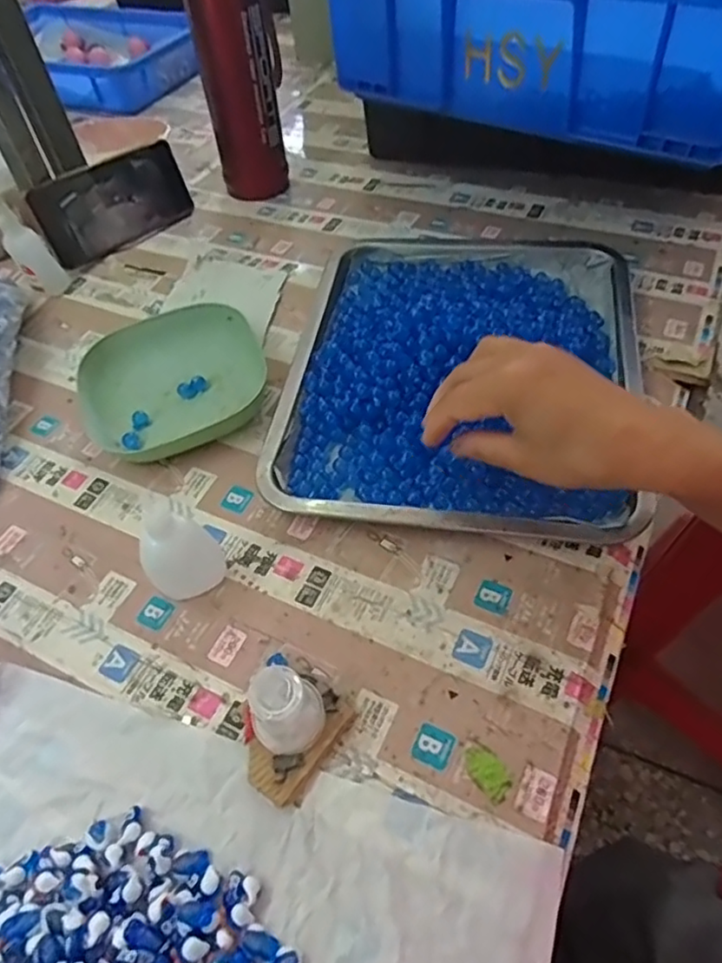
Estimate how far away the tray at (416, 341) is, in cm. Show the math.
Edges: (280, 393), (643, 390)
Actual span ~ 28.0 cm
Span in the image = sqrt((643 - 280)**2 + (393 - 390)**2) = 363 px
Focal length ~ 620 px
Distance from the camera = focal length * actual span / span in the image = 620 * 28.0 / 363 = 47.8 cm
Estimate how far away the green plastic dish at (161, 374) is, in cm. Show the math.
Edges: (81, 416), (262, 349)
Actual span ~ 15.8 cm
Span in the image = sqrt((262 - 81)**2 + (416 - 349)**2) = 193 px
Distance from the camera = focal length * actual span / span in the image = 620 * 15.8 / 193 = 50.8 cm
